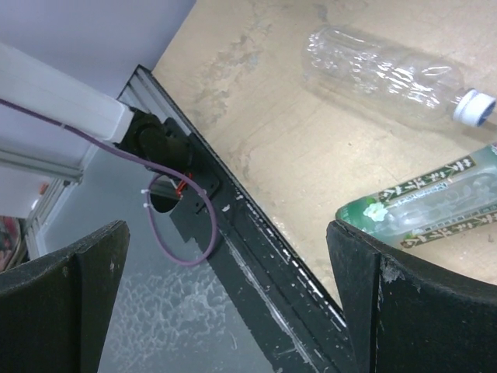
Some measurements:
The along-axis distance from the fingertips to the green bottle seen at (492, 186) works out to 9 centimeters.
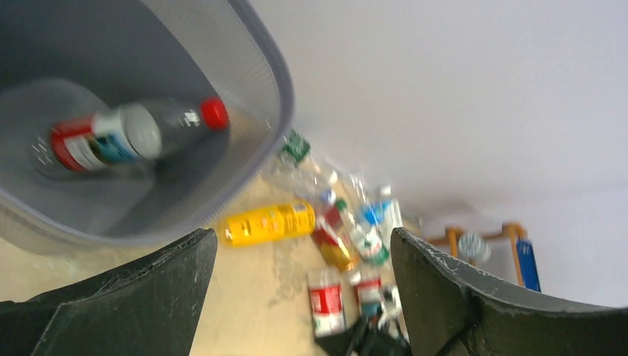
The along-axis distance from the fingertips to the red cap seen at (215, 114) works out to 21 centimeters.
